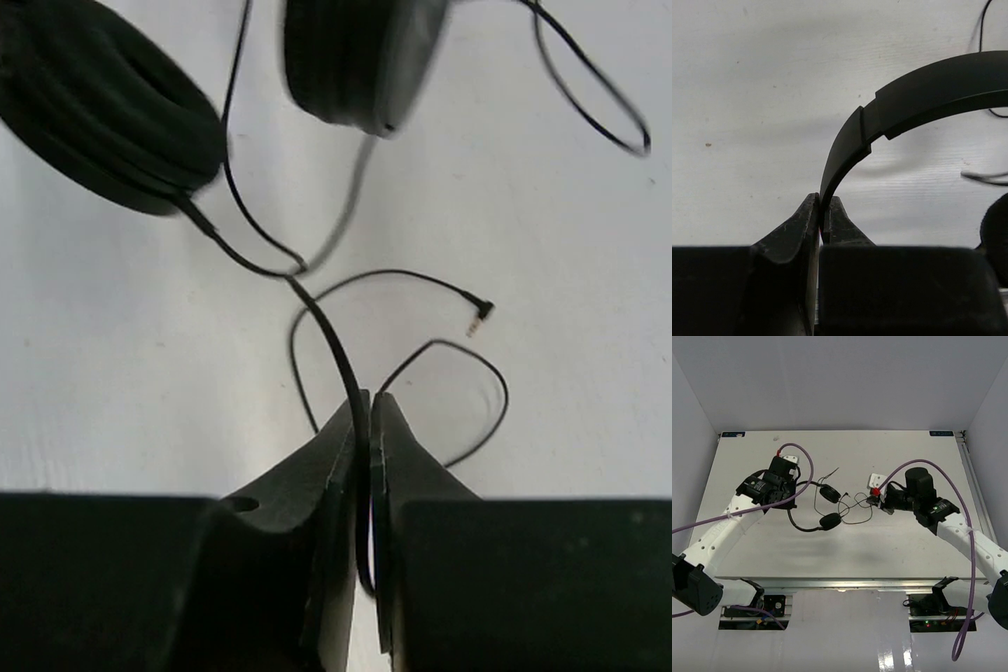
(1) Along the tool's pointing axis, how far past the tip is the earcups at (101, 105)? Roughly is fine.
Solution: approx. 6 cm
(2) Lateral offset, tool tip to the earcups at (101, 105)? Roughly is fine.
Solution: left 7 cm
